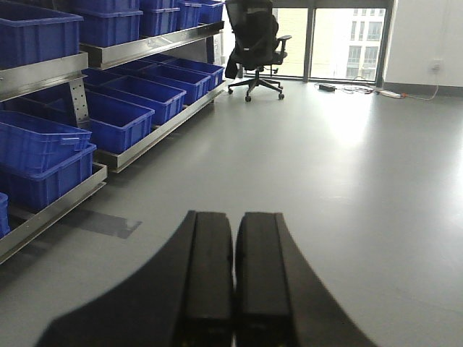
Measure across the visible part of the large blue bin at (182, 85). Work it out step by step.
Real span ~ 55.0 cm
Opposite edges: (142, 76), (207, 91)
Apparent span = sqrt((207 - 142)**2 + (91 - 76)**2) = 67 px
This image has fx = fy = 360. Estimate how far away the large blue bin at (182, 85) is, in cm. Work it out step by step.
Distance = focal length * real span / apparent span = 360 * 55.0 / 67 = 295.5 cm
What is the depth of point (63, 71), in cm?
158.8
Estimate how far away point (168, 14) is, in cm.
242.1
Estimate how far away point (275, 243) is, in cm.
10.1
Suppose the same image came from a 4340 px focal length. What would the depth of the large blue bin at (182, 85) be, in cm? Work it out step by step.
Distance = focal length * real span / apparent span = 4340 * 55.0 / 67 = 3562.7 cm
